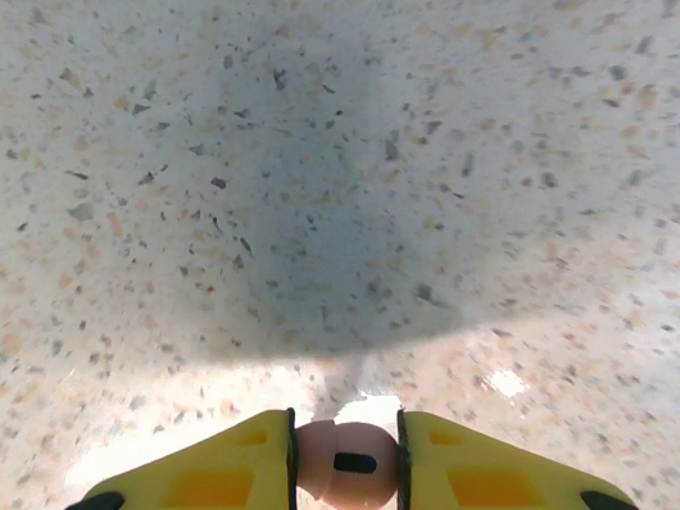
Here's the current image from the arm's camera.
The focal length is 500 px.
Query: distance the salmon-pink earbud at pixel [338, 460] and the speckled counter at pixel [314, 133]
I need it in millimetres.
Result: ~60 millimetres
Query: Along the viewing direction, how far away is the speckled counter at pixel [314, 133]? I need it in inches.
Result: ~3.9 inches
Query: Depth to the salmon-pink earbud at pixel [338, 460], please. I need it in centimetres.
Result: ~8.4 centimetres
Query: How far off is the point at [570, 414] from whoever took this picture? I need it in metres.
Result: ~0.120 metres
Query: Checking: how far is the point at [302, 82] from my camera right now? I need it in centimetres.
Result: ~9.5 centimetres
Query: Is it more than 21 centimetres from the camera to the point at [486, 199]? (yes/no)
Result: No
